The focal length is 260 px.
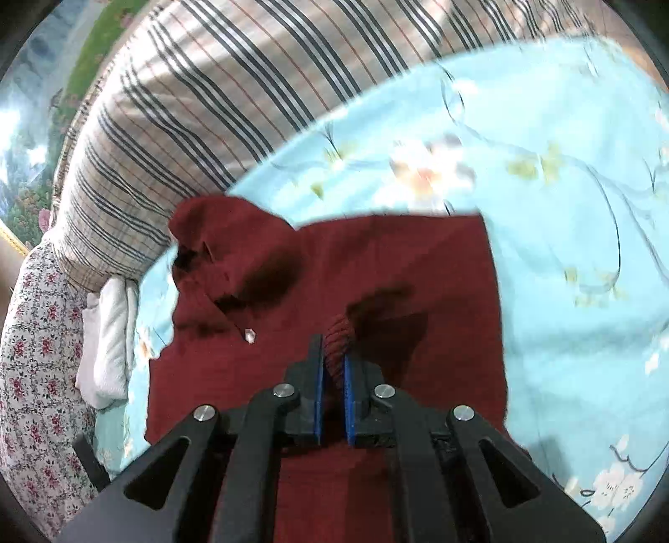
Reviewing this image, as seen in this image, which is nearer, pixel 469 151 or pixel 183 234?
pixel 469 151

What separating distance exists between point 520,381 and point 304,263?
219 millimetres

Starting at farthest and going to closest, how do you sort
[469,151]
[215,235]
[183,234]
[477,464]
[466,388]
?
1. [183,234]
2. [215,235]
3. [469,151]
4. [466,388]
5. [477,464]

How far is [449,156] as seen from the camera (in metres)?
0.210

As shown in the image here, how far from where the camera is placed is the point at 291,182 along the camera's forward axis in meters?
0.331

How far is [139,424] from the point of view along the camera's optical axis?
333 mm

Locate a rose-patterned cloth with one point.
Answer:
[37, 376]

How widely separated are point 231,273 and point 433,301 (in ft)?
0.728

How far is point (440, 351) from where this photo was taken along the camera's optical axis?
118 millimetres

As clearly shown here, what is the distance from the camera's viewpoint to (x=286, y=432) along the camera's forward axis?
0.203ft

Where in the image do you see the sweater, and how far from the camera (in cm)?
[376,259], 21.4 cm

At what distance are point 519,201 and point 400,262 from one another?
111 millimetres

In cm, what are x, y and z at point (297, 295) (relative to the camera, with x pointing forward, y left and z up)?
(25.9, 3.4, -2.0)

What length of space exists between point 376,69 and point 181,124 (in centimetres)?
29.9

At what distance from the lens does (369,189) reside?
25.6cm

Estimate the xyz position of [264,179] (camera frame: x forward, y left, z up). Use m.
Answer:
(0.354, 0.099, 0.143)

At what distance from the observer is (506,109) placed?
185mm

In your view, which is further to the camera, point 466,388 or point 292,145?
point 292,145

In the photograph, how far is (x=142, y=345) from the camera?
43.8 centimetres
